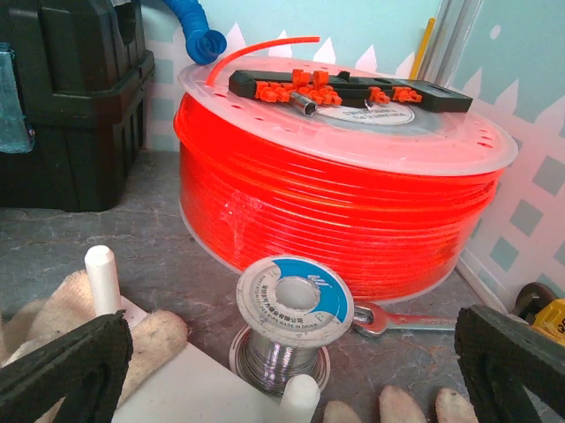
[INFO] the spot at column 449, row 50 distance from viewpoint: 44.0 centimeters
[INFO] the spot at column 344, row 339 distance from lens: 24.0 centimeters
[INFO] line length the spot at column 512, row 14 to the spot at column 355, row 132: 27.9 centimeters
[INFO] depth reading for the spot at column 289, row 217: 23.3 centimeters
[INFO] the spot at column 512, row 14 camera depth: 36.8 centimeters
